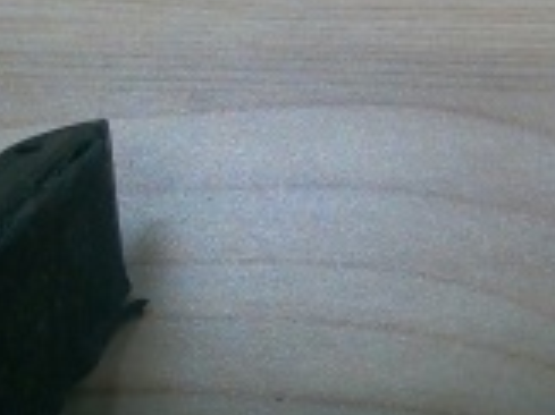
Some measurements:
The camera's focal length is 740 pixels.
The point at (x=124, y=399) to the point at (x=202, y=90), how far (centimetres)? Digits only.
4.9

The point at (x=117, y=290) to the point at (x=379, y=59), how far (centimetres)? Digits only.
5.6

The point at (x=546, y=202) to the point at (x=383, y=168), how far (centimetres)? Digits only.
2.6

What distance separates the point at (x=52, y=100) from the camera (centimetres)? Digits only.
12.6

Work out how far the point at (x=117, y=290) is from the camera's viewpoint. Report lengths in centimetres. Digits only.
10.7

